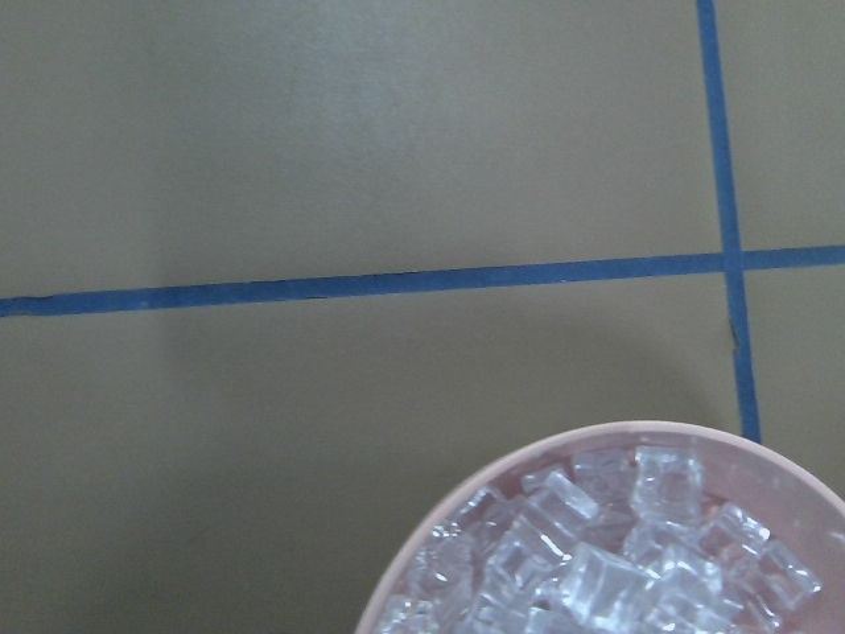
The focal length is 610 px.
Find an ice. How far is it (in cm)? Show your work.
Position in the image: (670, 474)
Endpoints: (636, 482), (701, 488)
Size in pixels = √((701 − 636)² + (488 − 482)²) = 65 px
Real size ≈ 2.7 cm
Depth = focal length × real size ÷ size in pixels = 610 × 2.7 ÷ 65 = 25.3 cm
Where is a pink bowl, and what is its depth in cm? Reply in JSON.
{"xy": [802, 511], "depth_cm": 22.3}
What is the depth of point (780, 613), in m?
0.245
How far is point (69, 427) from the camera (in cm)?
27.7
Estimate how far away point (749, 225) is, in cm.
31.6
